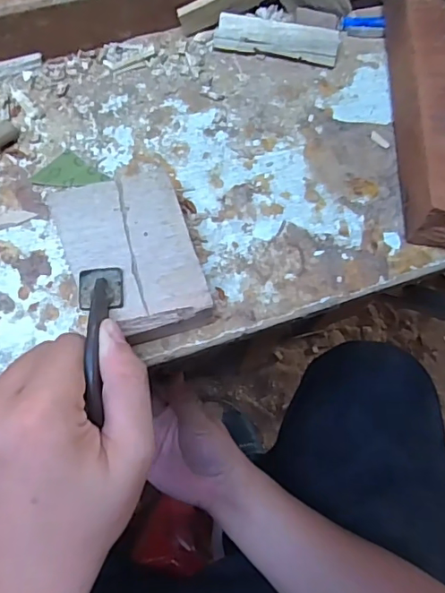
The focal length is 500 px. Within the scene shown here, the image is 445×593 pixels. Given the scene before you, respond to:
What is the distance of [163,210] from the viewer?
0.281m

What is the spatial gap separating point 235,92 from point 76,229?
16.1 cm

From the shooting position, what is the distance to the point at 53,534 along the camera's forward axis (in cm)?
20.0

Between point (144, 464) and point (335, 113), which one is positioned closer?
point (144, 464)

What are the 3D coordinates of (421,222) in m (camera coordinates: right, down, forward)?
(0.119, -0.044, 0.299)

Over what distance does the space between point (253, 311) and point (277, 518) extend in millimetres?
222

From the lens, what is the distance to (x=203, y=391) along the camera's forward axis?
102.9 centimetres

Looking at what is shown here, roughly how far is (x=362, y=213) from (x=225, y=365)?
568 mm

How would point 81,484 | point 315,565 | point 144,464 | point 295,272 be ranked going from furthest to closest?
point 315,565 > point 295,272 > point 144,464 > point 81,484

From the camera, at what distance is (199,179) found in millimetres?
329

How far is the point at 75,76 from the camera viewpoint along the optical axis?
1.153 feet

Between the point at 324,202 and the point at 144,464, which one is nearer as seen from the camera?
the point at 144,464

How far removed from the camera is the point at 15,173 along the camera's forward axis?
1.059 feet

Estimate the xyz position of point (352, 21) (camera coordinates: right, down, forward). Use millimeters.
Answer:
(98, -208, 376)

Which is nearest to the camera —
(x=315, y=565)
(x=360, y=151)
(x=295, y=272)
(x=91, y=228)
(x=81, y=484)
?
(x=81, y=484)

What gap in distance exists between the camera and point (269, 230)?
1.051 ft

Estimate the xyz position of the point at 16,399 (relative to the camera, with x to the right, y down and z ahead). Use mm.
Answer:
(-81, 41, 198)

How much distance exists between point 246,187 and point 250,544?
11.91 inches

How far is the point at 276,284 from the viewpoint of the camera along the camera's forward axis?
0.308 metres

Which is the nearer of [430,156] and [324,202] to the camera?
[430,156]

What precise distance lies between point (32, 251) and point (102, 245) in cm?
6.0

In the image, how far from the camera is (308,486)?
0.530 m

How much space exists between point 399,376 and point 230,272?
327mm
